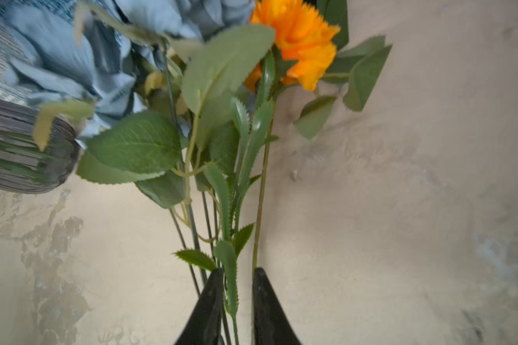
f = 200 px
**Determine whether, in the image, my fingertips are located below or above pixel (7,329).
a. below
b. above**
b

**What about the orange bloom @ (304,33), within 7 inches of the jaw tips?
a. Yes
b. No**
a

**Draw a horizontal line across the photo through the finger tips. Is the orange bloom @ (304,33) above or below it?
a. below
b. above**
b

